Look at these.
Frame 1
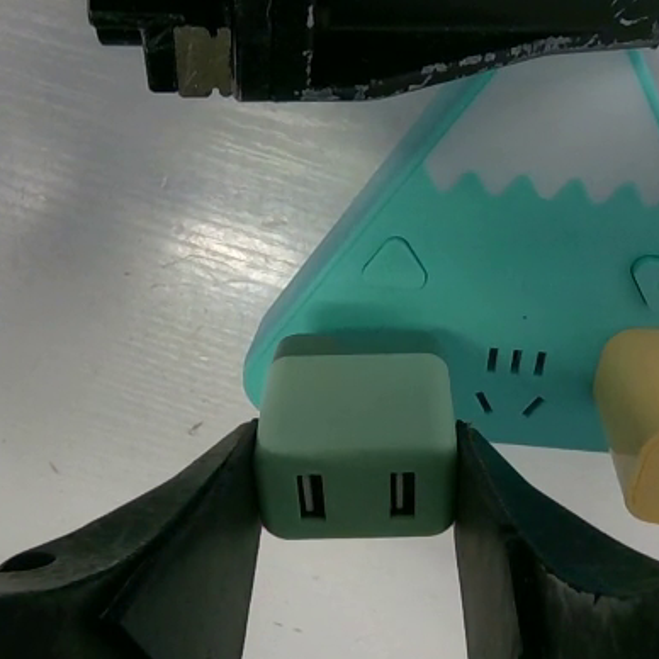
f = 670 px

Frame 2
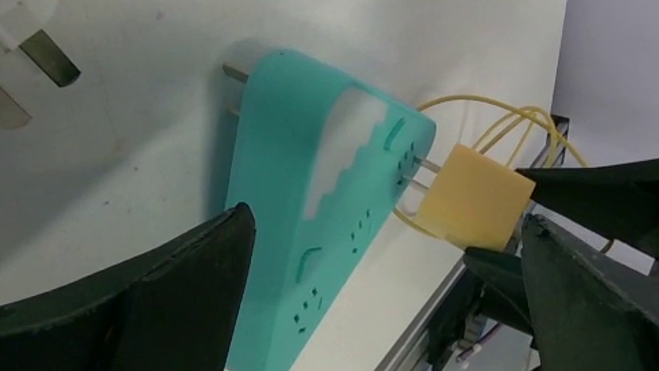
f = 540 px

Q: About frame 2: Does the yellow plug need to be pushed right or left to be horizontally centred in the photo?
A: left
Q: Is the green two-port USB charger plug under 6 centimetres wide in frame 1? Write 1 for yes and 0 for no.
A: 1
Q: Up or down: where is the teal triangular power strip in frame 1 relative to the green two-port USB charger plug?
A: up
